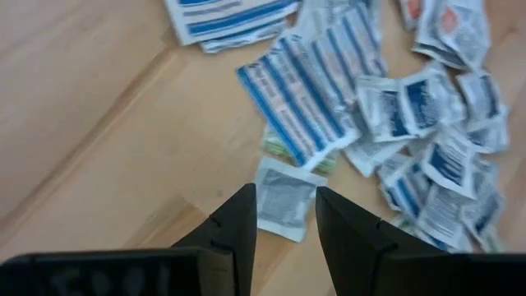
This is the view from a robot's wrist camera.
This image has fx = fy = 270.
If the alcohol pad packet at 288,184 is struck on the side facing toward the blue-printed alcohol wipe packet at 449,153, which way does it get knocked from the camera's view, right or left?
Left

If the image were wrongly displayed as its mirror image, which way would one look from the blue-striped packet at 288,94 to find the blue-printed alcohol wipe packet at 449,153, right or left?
Left

